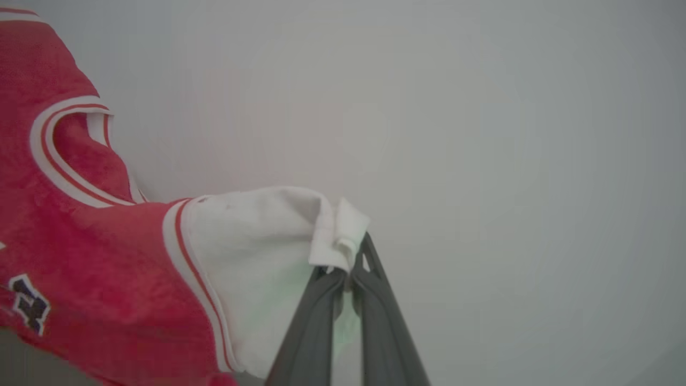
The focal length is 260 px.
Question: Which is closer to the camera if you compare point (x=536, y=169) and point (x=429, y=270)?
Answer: Point (x=536, y=169)

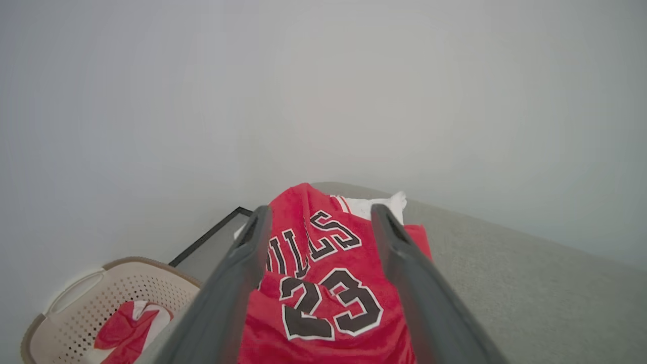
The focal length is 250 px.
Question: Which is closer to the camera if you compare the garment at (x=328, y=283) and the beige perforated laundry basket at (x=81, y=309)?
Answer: The garment

